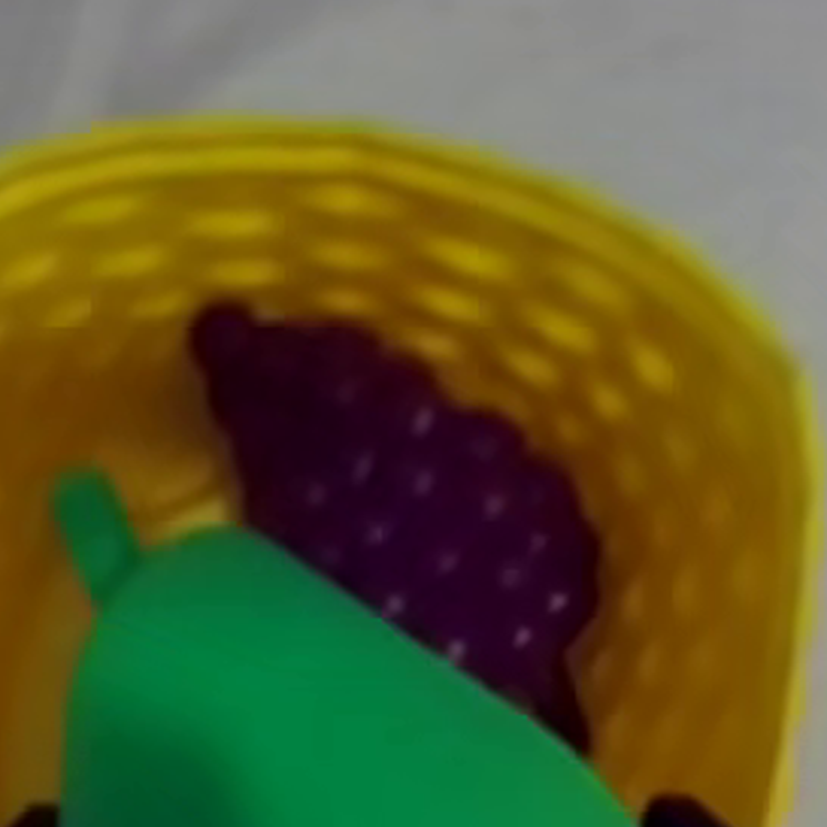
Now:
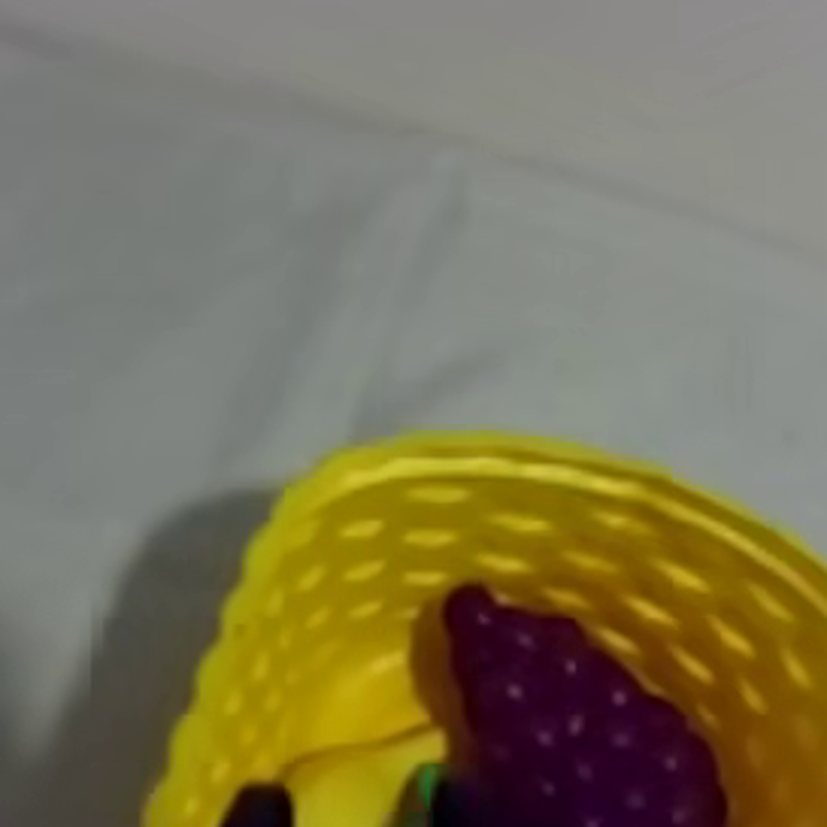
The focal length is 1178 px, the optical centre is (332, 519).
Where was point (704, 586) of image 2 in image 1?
[500, 266]
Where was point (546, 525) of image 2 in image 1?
[267, 220]
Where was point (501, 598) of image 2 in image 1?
[264, 312]
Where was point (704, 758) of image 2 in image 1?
[555, 489]
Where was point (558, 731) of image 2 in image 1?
[339, 480]
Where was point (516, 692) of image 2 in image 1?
[286, 435]
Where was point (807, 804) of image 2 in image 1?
[683, 554]
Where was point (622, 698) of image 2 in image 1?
[426, 424]
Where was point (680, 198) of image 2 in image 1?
out of view
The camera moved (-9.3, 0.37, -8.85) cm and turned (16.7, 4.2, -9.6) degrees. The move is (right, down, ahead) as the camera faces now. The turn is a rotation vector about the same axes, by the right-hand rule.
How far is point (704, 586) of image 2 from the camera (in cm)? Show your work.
In image 1: (500, 266)
Lens distortion: too large to triangulate
Estimated depth ≈ 34.8 cm
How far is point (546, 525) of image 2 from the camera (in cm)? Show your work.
In image 1: (267, 220)
Lens distortion: small
Without the rotation = (267, 220) rotated by (-16.7, -4.2, 9.6) degrees = (204, 554)
Shift in x = 204 − 546 = -342 px
Pixels from centre = 204 − 332 = -128 px
Depth = (focal length × move right − pixels from centre × move ahead) ÷ shift = (1178 × (-9.3) − (-128) × (-8.85)) ÷ (-342) = (-10955.4 − 1132.8) ÷ (-342) = -12088.2 ÷ (-342) = 35.3 cm
